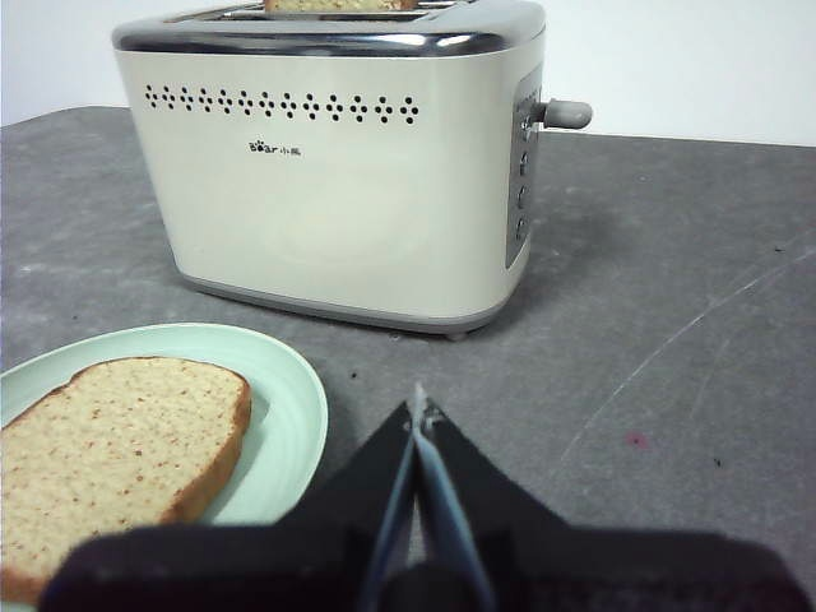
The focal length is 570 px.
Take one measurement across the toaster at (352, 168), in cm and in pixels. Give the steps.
Actual span ≈ 24.3 cm
Edges: (148, 168), (534, 168)
Apparent span = 534 - 148 = 386 px
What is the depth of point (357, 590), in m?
0.066
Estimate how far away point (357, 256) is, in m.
0.339
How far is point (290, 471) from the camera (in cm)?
27.2
